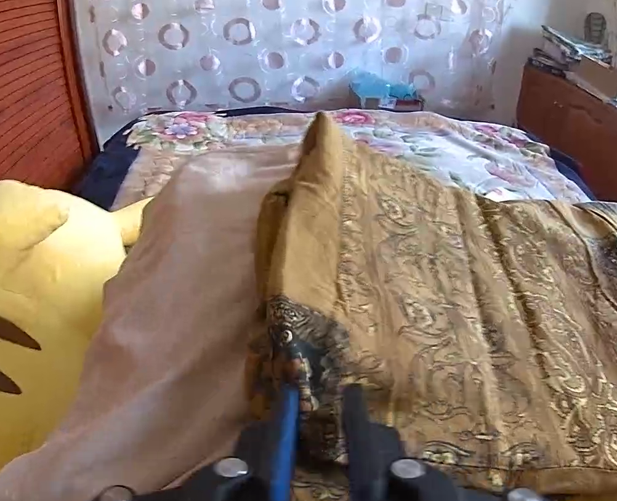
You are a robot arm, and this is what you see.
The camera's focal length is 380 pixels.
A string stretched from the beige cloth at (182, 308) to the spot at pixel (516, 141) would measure 134.7 cm.
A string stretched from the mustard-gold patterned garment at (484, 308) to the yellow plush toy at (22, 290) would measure 39.2 cm.
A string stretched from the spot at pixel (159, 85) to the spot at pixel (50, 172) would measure 116.7 cm.
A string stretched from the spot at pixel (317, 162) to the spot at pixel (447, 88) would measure 196.2 cm.
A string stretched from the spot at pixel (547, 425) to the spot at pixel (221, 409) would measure 13.6 cm.
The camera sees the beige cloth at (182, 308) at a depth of 16.0 cm.
